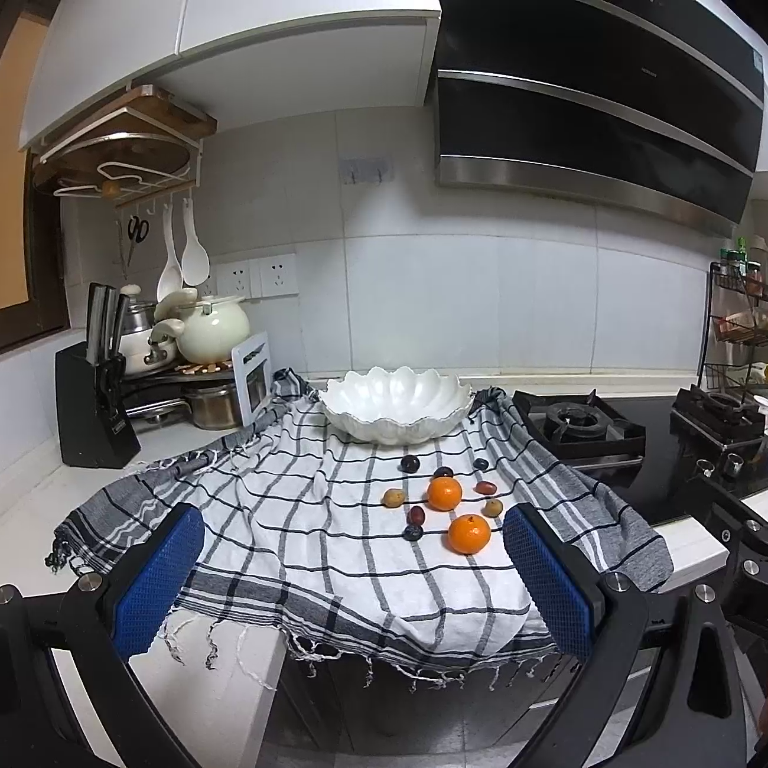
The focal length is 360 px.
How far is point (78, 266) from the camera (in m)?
0.612
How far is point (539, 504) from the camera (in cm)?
39.5
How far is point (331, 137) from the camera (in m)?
0.625
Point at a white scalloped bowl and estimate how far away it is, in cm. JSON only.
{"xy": [378, 406], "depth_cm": 73.5}
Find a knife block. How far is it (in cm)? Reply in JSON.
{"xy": [96, 433], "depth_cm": 52.4}
